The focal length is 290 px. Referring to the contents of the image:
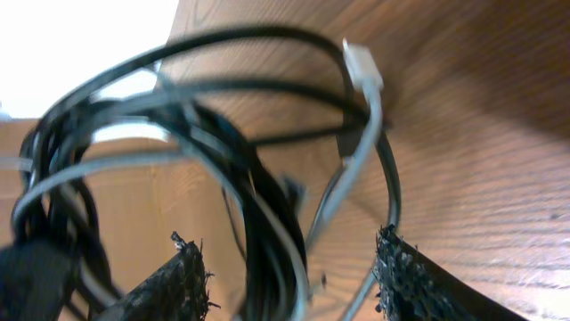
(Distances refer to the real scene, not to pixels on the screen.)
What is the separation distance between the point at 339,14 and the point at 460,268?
0.18 m

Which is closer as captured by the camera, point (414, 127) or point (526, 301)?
point (526, 301)

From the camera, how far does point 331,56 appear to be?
22.4cm

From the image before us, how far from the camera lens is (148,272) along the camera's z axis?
868mm

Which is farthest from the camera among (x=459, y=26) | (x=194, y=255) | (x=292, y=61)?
(x=292, y=61)

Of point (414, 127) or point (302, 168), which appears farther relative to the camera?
point (302, 168)

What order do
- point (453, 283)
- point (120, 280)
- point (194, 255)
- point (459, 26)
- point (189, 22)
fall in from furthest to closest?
point (120, 280) → point (189, 22) → point (459, 26) → point (194, 255) → point (453, 283)

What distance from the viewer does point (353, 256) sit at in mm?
225

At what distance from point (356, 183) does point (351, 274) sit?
7.4 cm

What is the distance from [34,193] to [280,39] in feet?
0.76

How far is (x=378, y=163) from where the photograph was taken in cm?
19.7

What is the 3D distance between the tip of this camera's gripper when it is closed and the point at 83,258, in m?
0.09

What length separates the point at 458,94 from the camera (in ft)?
0.49

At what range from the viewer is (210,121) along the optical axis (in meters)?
0.11

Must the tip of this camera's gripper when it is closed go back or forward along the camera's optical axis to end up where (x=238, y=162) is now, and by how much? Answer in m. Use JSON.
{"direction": "forward", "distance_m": 0.019}

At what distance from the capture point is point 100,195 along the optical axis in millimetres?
851

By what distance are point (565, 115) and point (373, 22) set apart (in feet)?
0.38

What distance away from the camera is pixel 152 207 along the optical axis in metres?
0.92

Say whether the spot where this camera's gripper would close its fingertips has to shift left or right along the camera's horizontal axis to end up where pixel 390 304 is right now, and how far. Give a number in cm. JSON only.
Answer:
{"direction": "right", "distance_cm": 2.7}

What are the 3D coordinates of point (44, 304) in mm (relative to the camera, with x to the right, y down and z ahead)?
(-88, 54, 106)

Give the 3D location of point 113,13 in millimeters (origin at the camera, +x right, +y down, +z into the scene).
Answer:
(-324, -278, 549)

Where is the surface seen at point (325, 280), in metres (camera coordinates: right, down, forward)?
(0.039, 0.108, 0.257)

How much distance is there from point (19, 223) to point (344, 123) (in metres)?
0.19

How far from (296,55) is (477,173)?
176 mm

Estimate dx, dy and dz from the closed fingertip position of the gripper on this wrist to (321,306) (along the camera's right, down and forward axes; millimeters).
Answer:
(37, 100, 169)

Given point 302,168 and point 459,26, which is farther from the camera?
point 302,168

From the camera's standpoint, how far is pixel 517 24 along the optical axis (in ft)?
0.42
